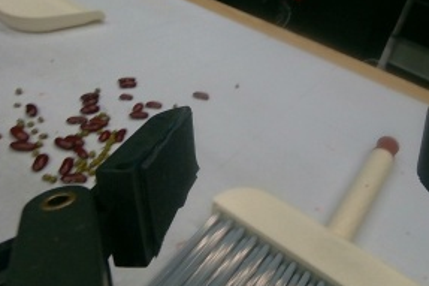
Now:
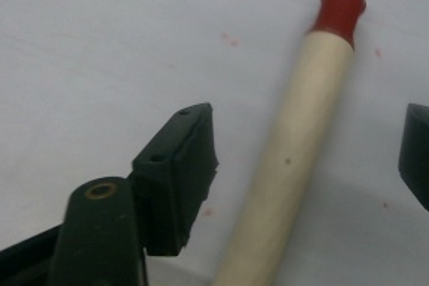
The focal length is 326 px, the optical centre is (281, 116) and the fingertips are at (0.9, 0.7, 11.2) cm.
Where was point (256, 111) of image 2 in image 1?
[342, 176]
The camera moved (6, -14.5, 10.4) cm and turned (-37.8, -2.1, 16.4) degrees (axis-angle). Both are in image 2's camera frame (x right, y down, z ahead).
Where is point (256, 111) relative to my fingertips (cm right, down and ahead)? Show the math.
In image 1: (342, 176)
Lens distortion: small
With the camera's turn undone = (342, 176) rotated by (37.8, 2.1, -16.4) degrees = (345, -76)
Parallax in y = -76 - 111 = -187 px
Pixels from centre = -76 - 116 = -192 px
Depth = (focal length · move down - pixels from centre · move ahead) / parallax = (326 · (-14.5) - (-192) · 10.4) / (-187) = (-4727 - (-1996.8)) / (-187) = -2730.2 / (-187) = 14.6 cm
Right of the camera = (x - centre x) · depth / focal length = (256 - 281) · 14.6 / 326 = -1.1 cm
Down from the camera = (y - centre y) · depth / focal length = (111 - 116) · 14.6 / 326 = -0.2 cm
From the fingertips = (right, down, depth) - fingertips = (-1.1, -0.2, 14.6) - (0.9, 0.7, 11.2) = (-2.0, -0.9, 3.4) cm
Between the fingers? no
